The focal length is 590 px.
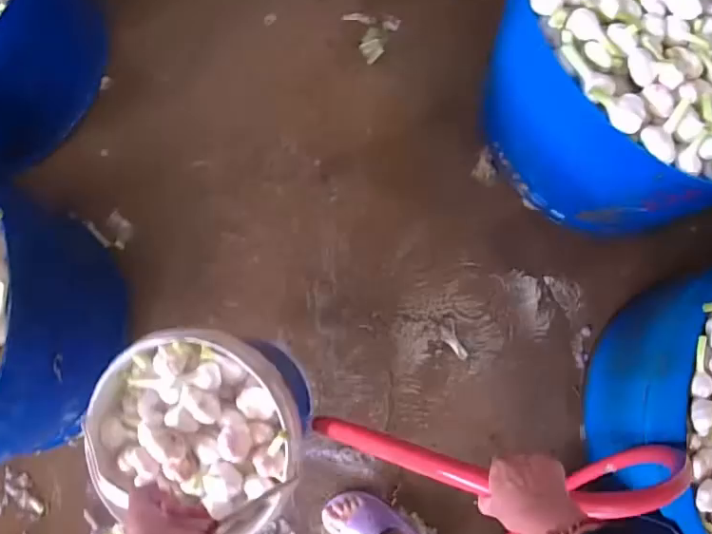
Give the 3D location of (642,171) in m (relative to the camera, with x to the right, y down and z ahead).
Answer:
(0.469, -0.165, 0.865)

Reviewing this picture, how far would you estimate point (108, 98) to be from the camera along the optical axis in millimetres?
1318

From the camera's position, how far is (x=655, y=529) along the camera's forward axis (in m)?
0.80

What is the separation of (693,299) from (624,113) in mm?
422

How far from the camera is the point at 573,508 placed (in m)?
0.45

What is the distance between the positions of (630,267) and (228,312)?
92.2cm

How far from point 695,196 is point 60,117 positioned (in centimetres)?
134.2

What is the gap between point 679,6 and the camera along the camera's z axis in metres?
0.84

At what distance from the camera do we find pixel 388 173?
4.159 feet

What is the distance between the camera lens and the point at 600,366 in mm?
1138

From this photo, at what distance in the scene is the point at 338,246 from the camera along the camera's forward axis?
123.9 cm

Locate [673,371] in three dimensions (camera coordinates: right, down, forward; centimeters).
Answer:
(54.9, 15.7, 88.2)

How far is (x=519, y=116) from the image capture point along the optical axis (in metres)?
1.11

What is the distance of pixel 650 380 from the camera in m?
0.93

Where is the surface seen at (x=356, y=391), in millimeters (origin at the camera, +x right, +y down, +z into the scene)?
(4, 257, 1196)
